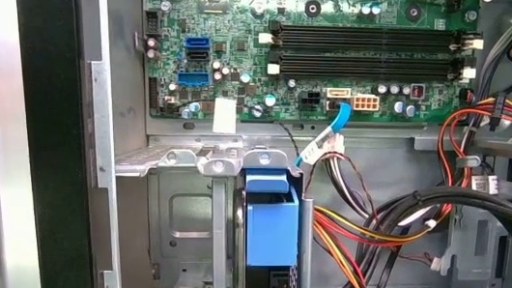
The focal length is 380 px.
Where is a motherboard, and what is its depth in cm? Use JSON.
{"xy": [289, 30], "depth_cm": 27.5}
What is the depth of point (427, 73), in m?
0.28
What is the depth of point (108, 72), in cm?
13.4
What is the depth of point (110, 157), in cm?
13.8
